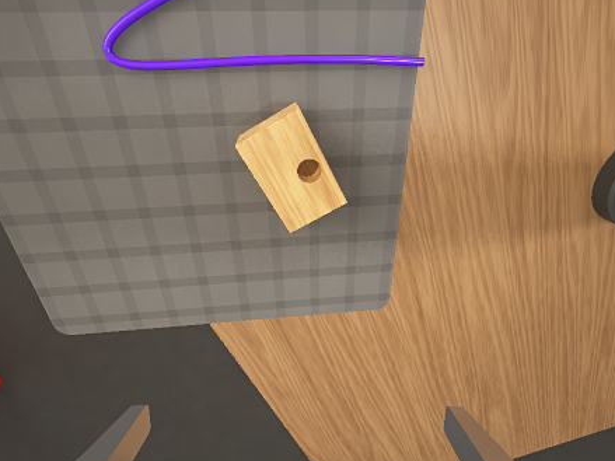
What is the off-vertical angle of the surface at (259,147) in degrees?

90

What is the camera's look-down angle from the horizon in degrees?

64

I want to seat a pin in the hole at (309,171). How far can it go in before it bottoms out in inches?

0.7

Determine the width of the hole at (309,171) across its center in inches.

0.7

